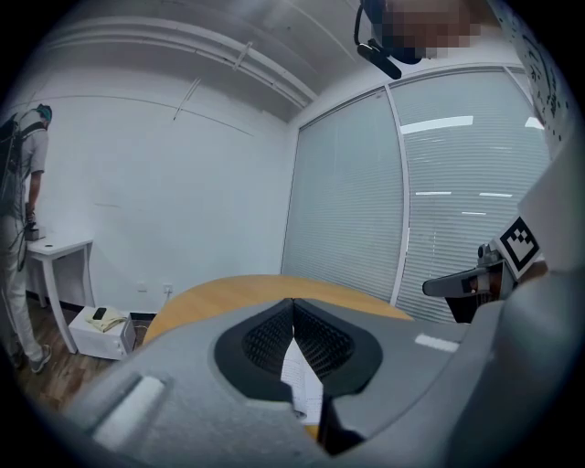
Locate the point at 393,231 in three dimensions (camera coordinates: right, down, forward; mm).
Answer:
(624, -11, 734)

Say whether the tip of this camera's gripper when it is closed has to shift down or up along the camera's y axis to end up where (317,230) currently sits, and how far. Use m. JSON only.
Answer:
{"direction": "up", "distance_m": 0.077}

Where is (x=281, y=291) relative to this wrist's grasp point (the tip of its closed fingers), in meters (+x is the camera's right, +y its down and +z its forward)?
(-0.063, 0.256, 0.596)

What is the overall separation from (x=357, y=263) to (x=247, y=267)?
46.40 inches

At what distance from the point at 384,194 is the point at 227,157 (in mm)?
1547

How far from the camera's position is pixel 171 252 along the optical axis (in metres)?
1.067

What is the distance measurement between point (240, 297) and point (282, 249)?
964mm

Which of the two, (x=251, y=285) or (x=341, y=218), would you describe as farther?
(x=341, y=218)

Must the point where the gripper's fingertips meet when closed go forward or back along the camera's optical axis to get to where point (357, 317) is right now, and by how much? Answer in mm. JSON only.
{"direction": "back", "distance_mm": 40}

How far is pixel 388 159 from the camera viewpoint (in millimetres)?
770

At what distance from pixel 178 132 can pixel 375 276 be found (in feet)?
7.025

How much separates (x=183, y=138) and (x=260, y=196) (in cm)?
107.9

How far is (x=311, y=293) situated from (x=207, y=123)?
191.2 cm

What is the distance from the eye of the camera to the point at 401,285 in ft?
2.121

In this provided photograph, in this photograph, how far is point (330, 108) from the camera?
1.174 metres

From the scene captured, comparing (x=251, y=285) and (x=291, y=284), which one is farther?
(x=291, y=284)

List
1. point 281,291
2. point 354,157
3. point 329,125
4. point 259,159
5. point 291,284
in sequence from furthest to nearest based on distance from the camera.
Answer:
1. point 259,159
2. point 329,125
3. point 354,157
4. point 291,284
5. point 281,291

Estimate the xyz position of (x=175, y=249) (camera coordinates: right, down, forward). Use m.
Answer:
(-1.104, 0.149, 1.093)

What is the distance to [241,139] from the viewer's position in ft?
4.657

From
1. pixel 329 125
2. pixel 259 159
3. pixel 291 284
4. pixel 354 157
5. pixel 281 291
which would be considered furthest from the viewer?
pixel 259 159

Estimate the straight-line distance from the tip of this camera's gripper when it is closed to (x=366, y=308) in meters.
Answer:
0.666

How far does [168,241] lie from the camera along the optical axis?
1.050 metres

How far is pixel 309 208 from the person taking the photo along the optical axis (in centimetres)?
129.7

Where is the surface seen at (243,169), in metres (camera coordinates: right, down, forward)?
(-0.552, -0.740, 1.466)

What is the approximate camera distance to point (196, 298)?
1.510 feet

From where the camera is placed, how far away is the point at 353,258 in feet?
3.009

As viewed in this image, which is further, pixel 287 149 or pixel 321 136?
pixel 287 149
